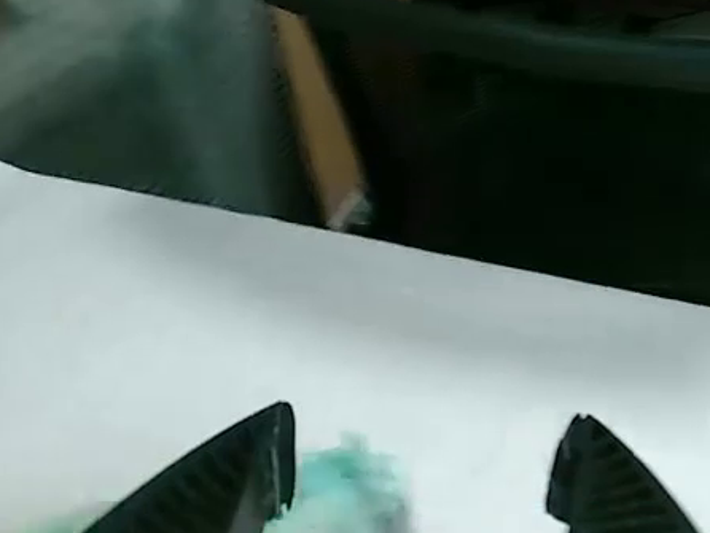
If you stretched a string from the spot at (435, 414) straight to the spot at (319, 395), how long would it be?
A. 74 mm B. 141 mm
A
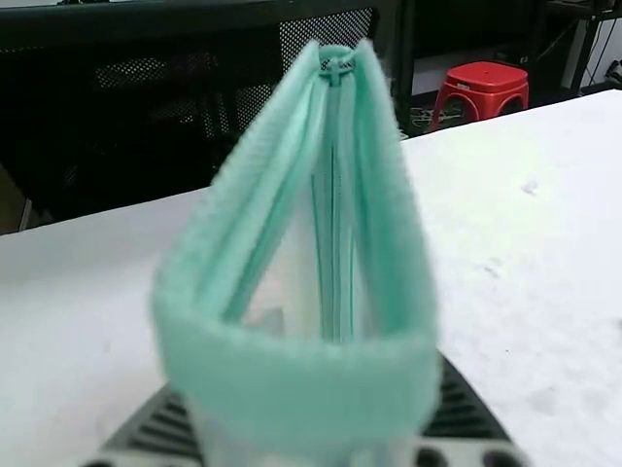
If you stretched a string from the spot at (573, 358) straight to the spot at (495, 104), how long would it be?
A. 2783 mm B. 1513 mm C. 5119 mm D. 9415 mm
B
